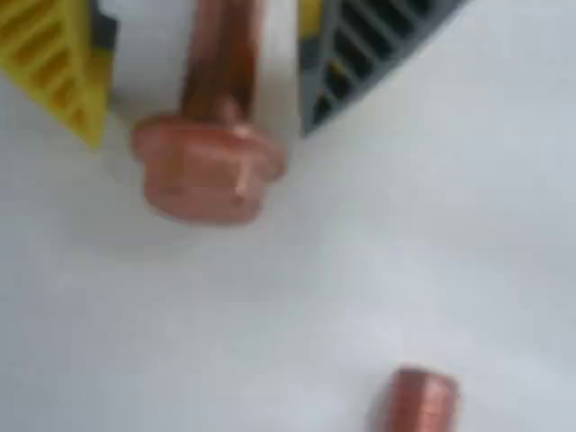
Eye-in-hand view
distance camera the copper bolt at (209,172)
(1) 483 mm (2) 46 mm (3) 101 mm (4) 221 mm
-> 3
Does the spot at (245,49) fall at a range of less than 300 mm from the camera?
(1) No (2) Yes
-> 2
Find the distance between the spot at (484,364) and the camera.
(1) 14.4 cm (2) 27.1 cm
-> 1
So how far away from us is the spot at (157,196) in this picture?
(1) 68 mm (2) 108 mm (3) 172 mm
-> 2
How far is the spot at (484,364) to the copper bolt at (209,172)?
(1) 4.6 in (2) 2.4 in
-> 1
